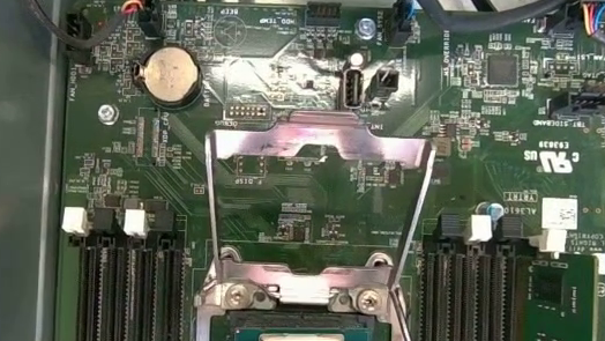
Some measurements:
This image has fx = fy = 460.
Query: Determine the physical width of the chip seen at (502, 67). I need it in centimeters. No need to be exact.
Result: 1 cm
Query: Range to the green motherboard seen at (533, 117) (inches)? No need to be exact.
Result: 7 in
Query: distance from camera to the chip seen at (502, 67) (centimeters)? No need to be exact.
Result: 17 cm
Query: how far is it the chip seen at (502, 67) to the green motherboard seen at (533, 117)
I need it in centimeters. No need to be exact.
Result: 2 cm
